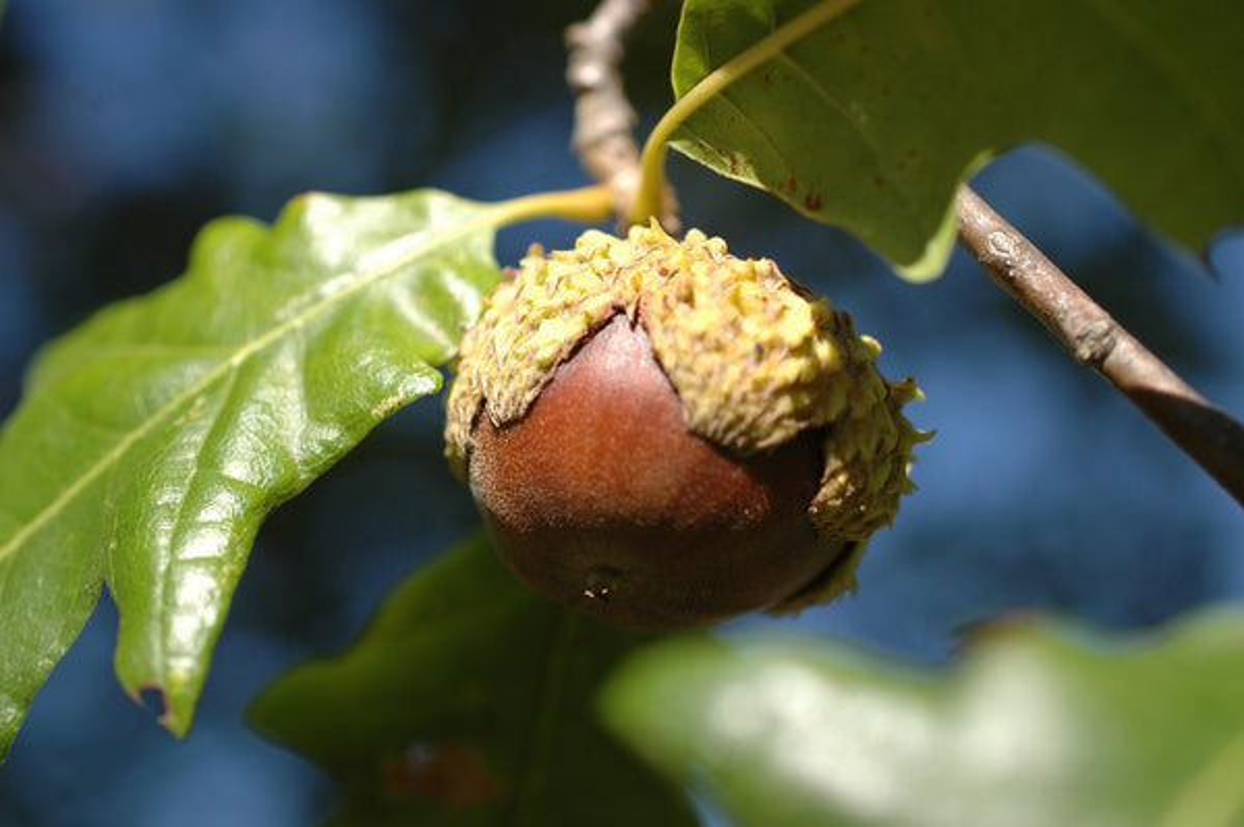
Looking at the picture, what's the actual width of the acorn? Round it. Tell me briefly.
The estimated width of the acorn is 3 centimeters.
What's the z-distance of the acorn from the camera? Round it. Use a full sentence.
The distance between the lens and the acorn is 12 centimeters.
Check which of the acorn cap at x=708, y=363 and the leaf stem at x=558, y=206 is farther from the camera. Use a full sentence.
Measured from the camera, the farther of the acorn cap at x=708, y=363 and the leaf stem at x=558, y=206 is the leaf stem.
